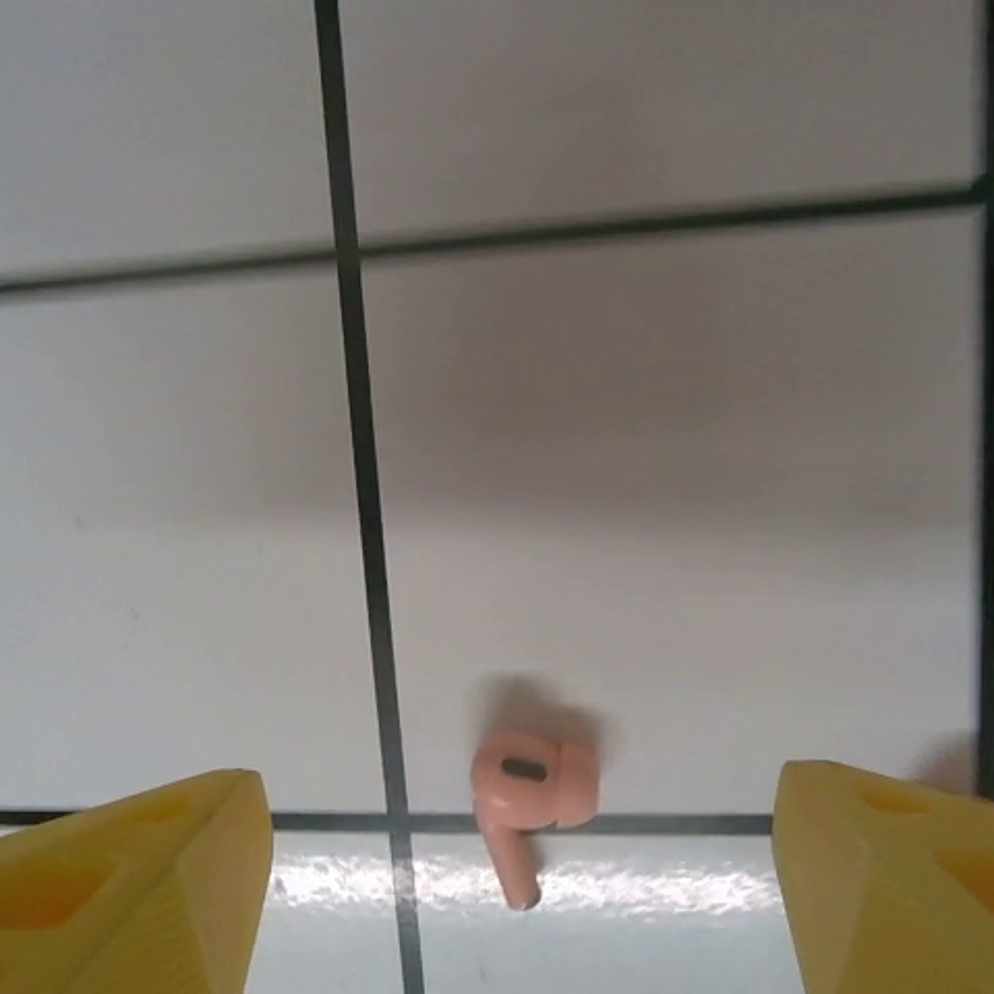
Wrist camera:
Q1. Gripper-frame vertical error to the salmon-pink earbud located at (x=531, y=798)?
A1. down by 0.03 metres

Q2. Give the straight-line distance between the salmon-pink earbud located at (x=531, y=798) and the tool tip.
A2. around 0.04 metres

